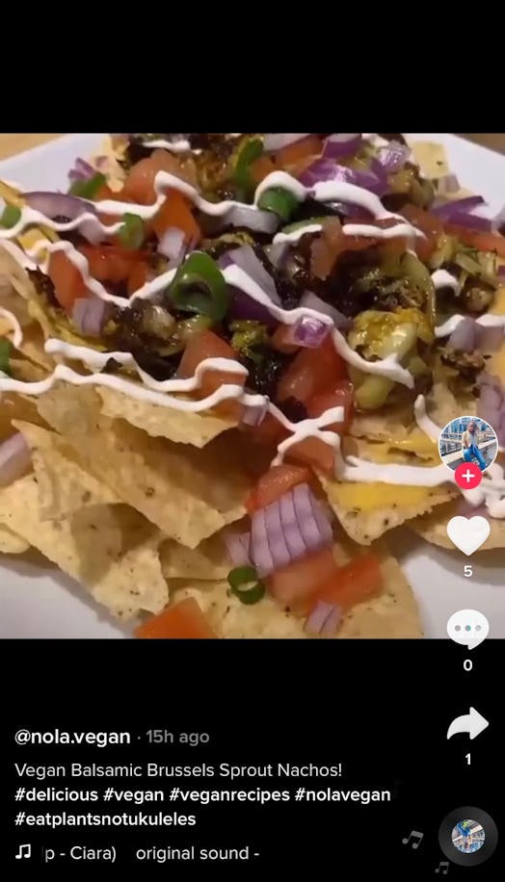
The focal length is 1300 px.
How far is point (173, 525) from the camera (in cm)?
32.6
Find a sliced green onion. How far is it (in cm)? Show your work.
Location: (200, 287)
Edge pixels: (186, 260), (218, 321)
Size in pixels = √((218 − 186)² + (321 − 260)²) = 69 px
Physical size ≈ 1.8 cm
Depth = focal length × physical size ÷ size in pixels = 1300 × 1.8 ÷ 69 = 33.9 cm
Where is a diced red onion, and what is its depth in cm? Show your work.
Location: (288, 530)
Edge pixels: (253, 562), (318, 503)
Size in pixels = √((318 − 253)² + (562 − 503)²) = 88 px
Physical size ≈ 2.3 cm
Depth = focal length × physical size ÷ size in pixels = 1300 × 2.3 ÷ 88 = 34.0 cm
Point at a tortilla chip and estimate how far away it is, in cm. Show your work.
Location: (288, 627)
Edge pixels: (174, 602), (415, 606)
Size in pixels = √((415 − 174)² + (606 − 602)²) = 241 px
Physical size ≈ 6.0 cm
Depth = focal length × physical size ÷ size in pixels = 1300 × 6.0 ÷ 241 = 32.4 cm
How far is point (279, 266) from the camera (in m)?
0.349
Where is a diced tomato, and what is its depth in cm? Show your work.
Location: (316, 445)
Edge pixels: (308, 464), (345, 380)
Size in pixels = √((345 − 308)² + (464 − 380)²) = 92 px
Physical size ≈ 2.4 cm
Depth = focal length × physical size ÷ size in pixels = 1300 × 2.4 ÷ 92 = 33.9 cm
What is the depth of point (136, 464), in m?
0.330
